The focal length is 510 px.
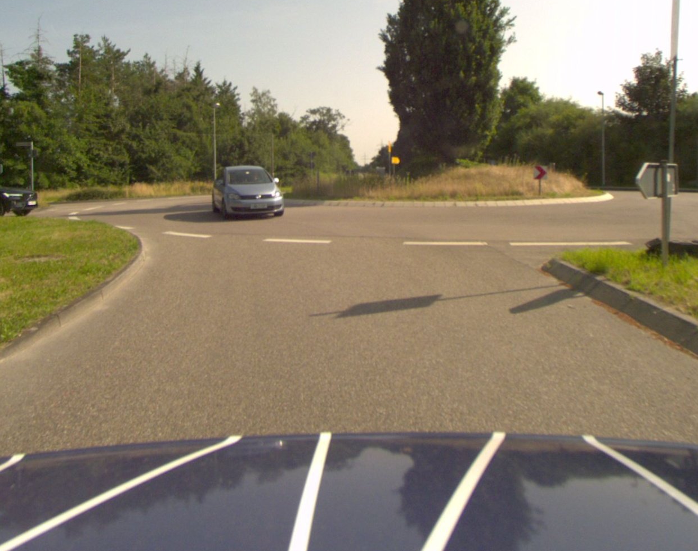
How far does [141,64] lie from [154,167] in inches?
1093

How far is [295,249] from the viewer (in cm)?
1022

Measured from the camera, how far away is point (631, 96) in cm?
3647

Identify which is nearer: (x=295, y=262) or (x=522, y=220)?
(x=295, y=262)

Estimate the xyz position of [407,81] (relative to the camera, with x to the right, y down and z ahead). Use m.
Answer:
(2.52, -8.37, 21.16)

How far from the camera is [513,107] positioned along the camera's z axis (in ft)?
163

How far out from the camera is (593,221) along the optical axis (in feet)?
46.8

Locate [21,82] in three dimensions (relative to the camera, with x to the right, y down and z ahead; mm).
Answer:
(-28587, -16548, 41068)

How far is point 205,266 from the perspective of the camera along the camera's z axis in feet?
28.8

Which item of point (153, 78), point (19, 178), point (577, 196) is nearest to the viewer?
point (577, 196)

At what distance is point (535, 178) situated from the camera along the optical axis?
62.9 feet

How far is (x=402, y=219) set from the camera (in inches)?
588

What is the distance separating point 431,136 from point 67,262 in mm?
16043

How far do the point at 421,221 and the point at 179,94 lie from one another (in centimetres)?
4971

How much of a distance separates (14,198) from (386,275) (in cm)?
1613

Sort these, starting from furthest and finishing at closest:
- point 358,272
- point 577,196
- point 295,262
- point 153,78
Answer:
point 153,78 → point 577,196 → point 295,262 → point 358,272

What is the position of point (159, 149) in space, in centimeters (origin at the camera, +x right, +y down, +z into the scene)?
(-1808, -1177, 4638)

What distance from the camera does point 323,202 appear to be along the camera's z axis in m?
19.5

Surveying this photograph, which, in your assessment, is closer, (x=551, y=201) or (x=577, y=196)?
(x=551, y=201)

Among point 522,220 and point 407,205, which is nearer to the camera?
point 522,220

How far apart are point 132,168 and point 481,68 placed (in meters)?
39.7

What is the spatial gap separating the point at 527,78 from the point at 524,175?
3570 centimetres

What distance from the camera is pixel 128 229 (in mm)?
13928
